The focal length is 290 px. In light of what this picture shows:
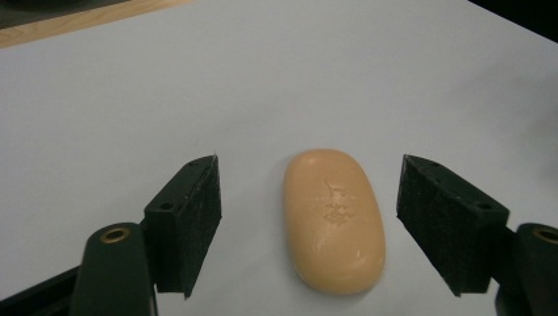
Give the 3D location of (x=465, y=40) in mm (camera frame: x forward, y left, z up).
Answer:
(325, -214, 136)

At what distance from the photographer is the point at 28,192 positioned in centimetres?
18.4

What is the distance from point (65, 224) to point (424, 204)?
197 millimetres

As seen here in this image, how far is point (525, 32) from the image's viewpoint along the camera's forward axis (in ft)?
1.13

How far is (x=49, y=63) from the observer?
258mm

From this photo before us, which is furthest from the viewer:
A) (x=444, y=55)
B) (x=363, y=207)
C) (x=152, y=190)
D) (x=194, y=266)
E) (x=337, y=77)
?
(x=444, y=55)

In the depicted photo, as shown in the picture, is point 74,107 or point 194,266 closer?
point 194,266

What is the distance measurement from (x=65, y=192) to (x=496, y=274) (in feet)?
0.74

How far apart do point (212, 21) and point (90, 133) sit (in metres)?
0.18

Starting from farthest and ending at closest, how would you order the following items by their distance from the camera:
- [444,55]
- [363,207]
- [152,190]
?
[444,55]
[152,190]
[363,207]

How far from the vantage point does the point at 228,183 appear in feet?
0.65

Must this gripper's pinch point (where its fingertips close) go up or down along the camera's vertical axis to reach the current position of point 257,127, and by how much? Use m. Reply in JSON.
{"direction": "up", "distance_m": 0.032}

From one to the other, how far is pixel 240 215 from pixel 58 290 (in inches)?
4.96

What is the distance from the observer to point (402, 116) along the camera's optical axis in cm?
24.5

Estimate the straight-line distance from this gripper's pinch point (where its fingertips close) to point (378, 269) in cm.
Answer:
7.9

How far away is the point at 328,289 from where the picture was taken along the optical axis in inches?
5.94

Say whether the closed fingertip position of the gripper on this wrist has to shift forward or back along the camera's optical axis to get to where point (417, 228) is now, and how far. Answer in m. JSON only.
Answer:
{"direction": "back", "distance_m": 0.025}

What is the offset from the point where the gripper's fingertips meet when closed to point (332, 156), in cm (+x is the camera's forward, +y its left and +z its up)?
(7.5, -2.5, 0.9)

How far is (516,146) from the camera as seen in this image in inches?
9.20

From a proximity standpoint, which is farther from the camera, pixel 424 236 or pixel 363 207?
pixel 363 207

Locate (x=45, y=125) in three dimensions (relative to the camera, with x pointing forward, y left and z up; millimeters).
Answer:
(216, 178, 25)

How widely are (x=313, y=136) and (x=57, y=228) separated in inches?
7.12

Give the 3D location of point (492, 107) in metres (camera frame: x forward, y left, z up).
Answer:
(0.260, -0.196, 0.047)

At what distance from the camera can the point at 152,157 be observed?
0.673 feet

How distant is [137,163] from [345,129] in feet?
0.52

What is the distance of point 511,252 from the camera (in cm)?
6.4

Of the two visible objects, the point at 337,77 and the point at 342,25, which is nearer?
the point at 337,77
